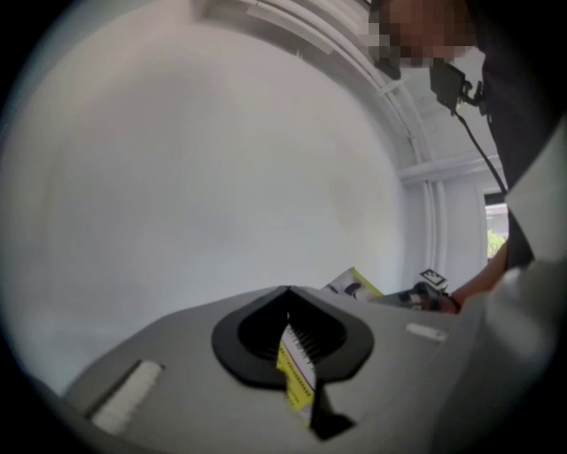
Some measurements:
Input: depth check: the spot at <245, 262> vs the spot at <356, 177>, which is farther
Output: The spot at <356, 177> sits farther back.
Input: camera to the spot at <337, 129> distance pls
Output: 656 millimetres from the camera.
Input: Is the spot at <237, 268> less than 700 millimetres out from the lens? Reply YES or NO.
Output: YES
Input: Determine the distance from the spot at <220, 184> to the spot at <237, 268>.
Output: Close to 303 millimetres.
